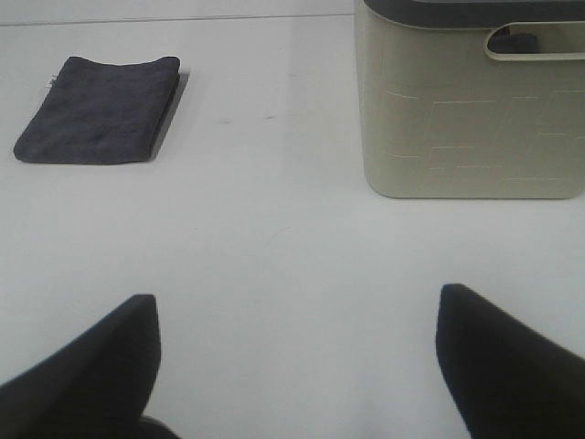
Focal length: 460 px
**Question:** Need depth of the point at (558, 179) from the camera. Give it in metres. Round it.
**Answer:** Close to 0.42 meters.

**Question:** Give the depth of the point at (515, 331) relative to the camera. Give it in metres. Round it.
**Answer:** It's about 0.09 meters away.

**Question:** From this vantage point, how far off is the point at (398, 182), in metres? Round it.
**Answer:** It's about 0.43 meters away.

**Question:** What's the as-the-crow-flies distance from the point at (215, 135) to the point at (398, 182), in metres? Round it.
**Answer:** The distance is about 0.22 meters.

**Question:** Could you estimate how far the point at (215, 135) is from the camera, in metres? Round it.
**Answer:** 0.53 meters from the camera.

**Question:** What's the camera's distance to the point at (260, 399), in metres? Round it.
**Answer:** That's 0.34 meters.

